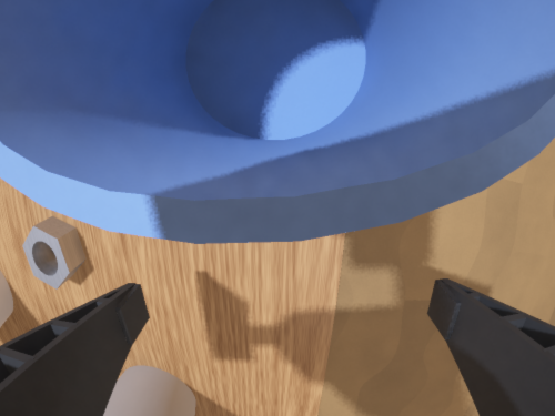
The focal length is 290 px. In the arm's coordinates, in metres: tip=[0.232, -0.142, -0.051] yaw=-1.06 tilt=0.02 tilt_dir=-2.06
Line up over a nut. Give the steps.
Nut: at (62, 246)
Going straight down, the gripper lands at: (286, 251)
Gap right in the image ≈ -0.113 m
Gap up in the image ≈ 0.012 m
Image right, in the arm's axes = (cos(yaw), sin(yaw)) = (cos(-1.06), sin(-1.06)) = (0.489, -0.872)
Image up, in the arm's axes = (-sin(yaw), cos(yaw)) = (0.872, 0.489)
Move = gap right * image right + gap up * image up = -0.113 * (0.489, -0.872) + 0.012 * (0.872, 0.489) = (-0.045, 0.104) m
Target = tip + move = (0.232, -0.142) + (-0.045, 0.104) = (0.187, -0.038) m
Length of the move = sqrt((-0.045)^2 + 0.104^2) = 0.113 m
Lined up to begin with (within 0.02 m)? 0.113 >= 0.02, so no
